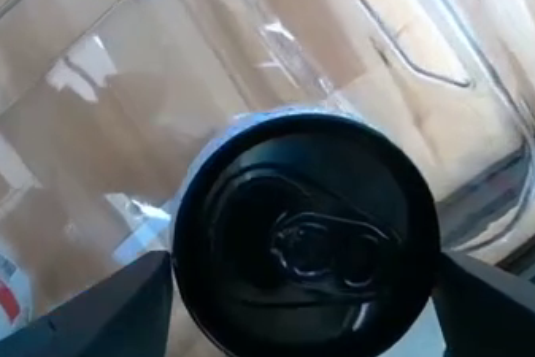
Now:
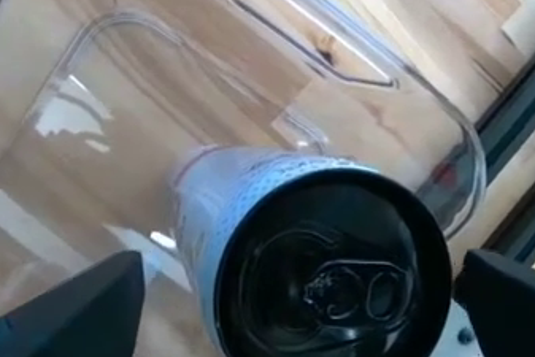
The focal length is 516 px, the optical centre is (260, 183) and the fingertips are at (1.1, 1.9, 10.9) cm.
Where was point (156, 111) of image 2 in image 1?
[212, 61]
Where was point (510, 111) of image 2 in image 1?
out of view
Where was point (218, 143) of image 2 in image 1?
[262, 109]
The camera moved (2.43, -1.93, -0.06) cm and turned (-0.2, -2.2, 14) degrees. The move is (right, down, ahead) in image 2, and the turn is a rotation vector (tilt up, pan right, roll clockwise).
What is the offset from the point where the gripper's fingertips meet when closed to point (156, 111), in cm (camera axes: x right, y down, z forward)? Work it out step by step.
Match in image 1: (212, 61)
Lens distortion: small
Corrected for the turn = (212, 61) rotated by (0.2, 2.2, -14) degrees = (204, 72)
Shift in x = 204 - 156 = 48 px
Pixels from centre = 204 - 260 = -56 px
Depth = (focal length * move right - pixels from centre * move ahead) / shift = (516 * 2.43 - (-56) * (-0.06)) / 48 = (1253.88 - 3.36) / 48 = 1250.52 / 48 = 26.1 cm
Right of the camera = (x - centre x) * depth / focal length = (156 - 260) * 26.1 / 516 = -5.3 cm
Down from the camera = (y - centre y) * depth / focal length = (111 - 183) * 26.1 / 516 = -3.6 cm
From the fingertips = (right, down, depth) - fingertips = (-5.3, -3.6, 26.1) - (1.1, 1.9, 10.9) = (-6.4, -5.5, 15.2) cm
Would the fingertips close on that exact spot? no
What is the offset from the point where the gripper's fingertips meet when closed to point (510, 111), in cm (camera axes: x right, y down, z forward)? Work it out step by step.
Match in image 1: out of view, so can't triangulate
Depth ~ 29.2 cm
Right of the camera = (x - centre x) * depth / focal length = (510 - 260) * 29.2 / 516 = 14.1 cm
Down from the camera = (y - centre y) * depth / focal length = (111 - 183) * 29.2 / 516 = -4.1 cm
From the fingertips = (right, down, depth) - fingertips = (14.1, -4.1, 29.2) - (1.1, 1.9, 10.9) = (13.0, -6.0, 18.3) cm
Would the fingertips close on that exact spot? no
